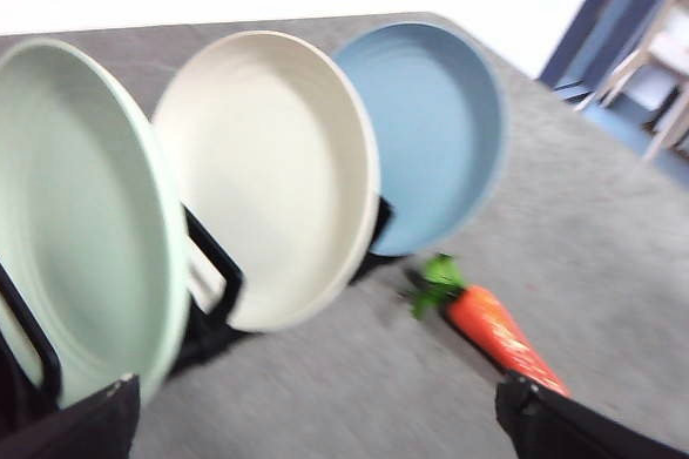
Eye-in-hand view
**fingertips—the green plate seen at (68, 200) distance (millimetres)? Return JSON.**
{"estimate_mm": 250}

